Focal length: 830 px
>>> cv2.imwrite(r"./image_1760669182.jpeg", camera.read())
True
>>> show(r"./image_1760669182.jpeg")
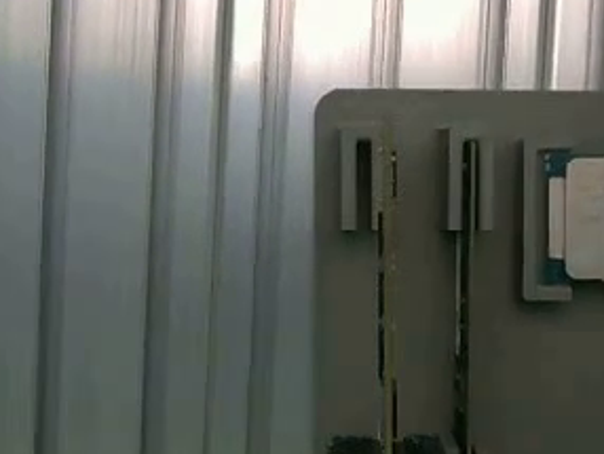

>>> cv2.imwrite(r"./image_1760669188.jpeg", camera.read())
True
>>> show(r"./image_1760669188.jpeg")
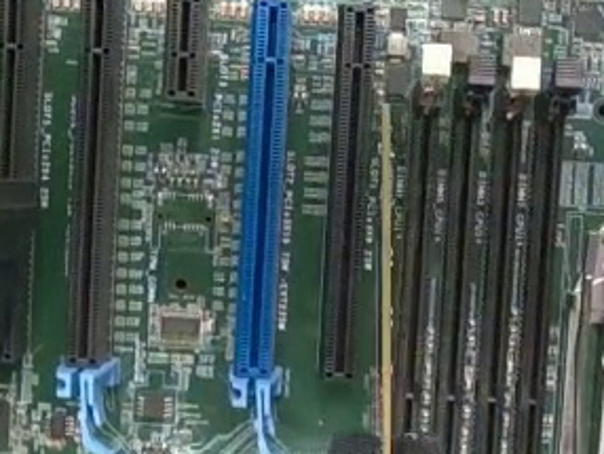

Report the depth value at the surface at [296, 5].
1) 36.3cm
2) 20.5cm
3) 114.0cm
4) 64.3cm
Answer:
2
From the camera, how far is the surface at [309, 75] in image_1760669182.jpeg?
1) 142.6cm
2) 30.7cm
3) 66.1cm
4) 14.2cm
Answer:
2
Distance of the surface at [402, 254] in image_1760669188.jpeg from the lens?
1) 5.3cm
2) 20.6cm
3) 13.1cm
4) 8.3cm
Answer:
2
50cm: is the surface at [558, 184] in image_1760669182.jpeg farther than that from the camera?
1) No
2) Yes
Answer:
1
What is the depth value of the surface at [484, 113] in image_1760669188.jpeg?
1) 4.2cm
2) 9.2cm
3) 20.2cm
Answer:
3
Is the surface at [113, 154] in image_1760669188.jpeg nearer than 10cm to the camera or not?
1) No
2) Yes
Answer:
1
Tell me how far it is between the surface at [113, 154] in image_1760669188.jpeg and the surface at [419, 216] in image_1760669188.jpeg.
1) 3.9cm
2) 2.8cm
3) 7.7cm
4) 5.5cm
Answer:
3
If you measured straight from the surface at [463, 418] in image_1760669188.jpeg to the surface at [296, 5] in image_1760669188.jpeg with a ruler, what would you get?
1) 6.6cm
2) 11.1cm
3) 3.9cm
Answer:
2
